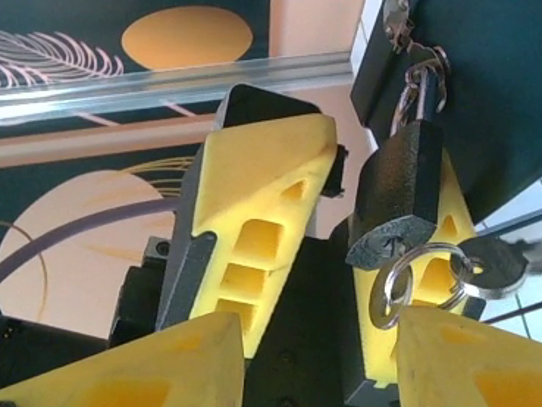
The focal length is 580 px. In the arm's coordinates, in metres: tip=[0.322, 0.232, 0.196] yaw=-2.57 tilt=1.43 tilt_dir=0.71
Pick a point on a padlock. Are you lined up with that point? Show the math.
Padlock: at (397, 190)
Going straight down, the gripper lands: right of the picture
Error right in the picture ≈ -0.039 m
Error up in the picture ≈ -0.006 m
Picture right, in the arm's axes = (cos(yaw), sin(yaw)) = (cos(-2.57), sin(-2.57)) = (-0.841, -0.541)
Picture up, in the arm's axes = (-sin(yaw), cos(yaw)) = (0.541, -0.841)
Move = error right × picture right + error up × picture up = -0.039 × (-0.841, -0.541) + (-0.006) × (0.541, -0.841) = (0.030, 0.026) m
New position = tip + move = (0.322, 0.232) + (0.030, 0.026) = (0.352, 0.258) m
Distance to move = √(0.030² + 0.026²) = 0.040 m
Lined up (within 0.02 m)? 0.040 ≥ 0.02, so no
